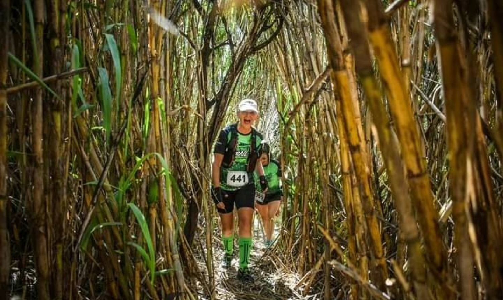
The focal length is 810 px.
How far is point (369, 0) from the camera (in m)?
3.47
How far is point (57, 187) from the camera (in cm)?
438.7
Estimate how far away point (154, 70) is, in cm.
486.1
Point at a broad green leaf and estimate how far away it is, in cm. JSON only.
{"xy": [146, 236], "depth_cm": 453.3}
